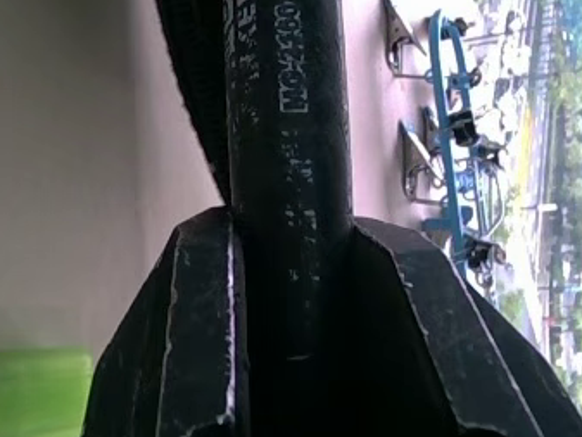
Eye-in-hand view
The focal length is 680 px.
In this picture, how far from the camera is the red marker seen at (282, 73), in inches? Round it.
approximately 4 in
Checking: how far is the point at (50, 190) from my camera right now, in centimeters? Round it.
approximately 14 cm
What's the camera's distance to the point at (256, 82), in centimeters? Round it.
approximately 9 cm
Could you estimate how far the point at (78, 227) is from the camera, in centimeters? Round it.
approximately 14 cm
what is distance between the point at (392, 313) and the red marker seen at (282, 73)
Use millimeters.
approximately 36 mm
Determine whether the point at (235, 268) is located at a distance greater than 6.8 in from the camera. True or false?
false
